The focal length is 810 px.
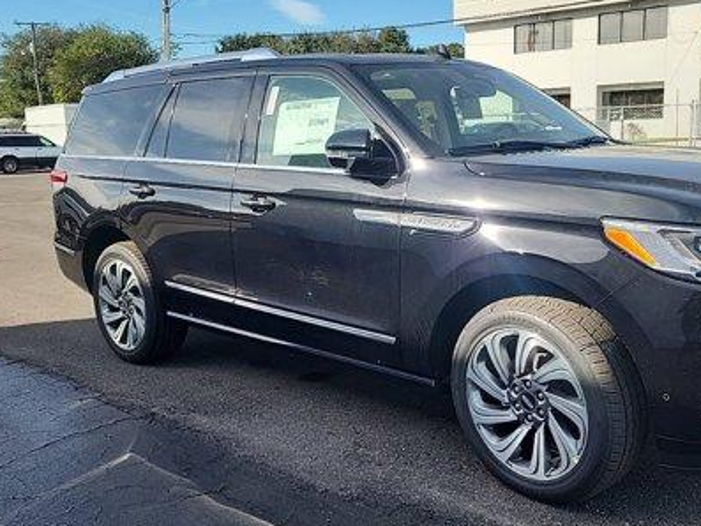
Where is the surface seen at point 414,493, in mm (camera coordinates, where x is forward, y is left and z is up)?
(3477, -276, -998)

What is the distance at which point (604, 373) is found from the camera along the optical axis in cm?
299

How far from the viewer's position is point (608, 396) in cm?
299

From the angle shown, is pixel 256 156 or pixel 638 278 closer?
pixel 638 278

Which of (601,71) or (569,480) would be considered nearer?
(569,480)

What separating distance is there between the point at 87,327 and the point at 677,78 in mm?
36706

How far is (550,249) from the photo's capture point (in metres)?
3.15

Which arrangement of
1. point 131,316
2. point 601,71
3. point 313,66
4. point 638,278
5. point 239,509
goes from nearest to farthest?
point 638,278, point 239,509, point 313,66, point 131,316, point 601,71

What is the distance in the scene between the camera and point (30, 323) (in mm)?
6883

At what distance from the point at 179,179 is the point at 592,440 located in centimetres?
296

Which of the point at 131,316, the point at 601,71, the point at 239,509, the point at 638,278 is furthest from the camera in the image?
the point at 601,71

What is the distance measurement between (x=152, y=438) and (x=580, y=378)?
2289 millimetres

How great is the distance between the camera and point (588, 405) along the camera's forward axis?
3044 mm

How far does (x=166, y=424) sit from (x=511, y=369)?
2.04 meters

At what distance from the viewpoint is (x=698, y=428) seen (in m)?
2.84

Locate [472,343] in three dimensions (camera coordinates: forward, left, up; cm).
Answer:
(342, -52, -34)

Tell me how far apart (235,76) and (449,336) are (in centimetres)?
212

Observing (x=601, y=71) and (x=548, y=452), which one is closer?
(x=548, y=452)

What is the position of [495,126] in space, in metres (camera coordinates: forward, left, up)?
(4.17, -0.75, 0.71)

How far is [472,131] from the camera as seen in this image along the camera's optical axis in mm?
4054

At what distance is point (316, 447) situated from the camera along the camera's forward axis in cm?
402

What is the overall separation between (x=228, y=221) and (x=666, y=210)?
2.48m

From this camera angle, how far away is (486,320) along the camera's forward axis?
3364 mm
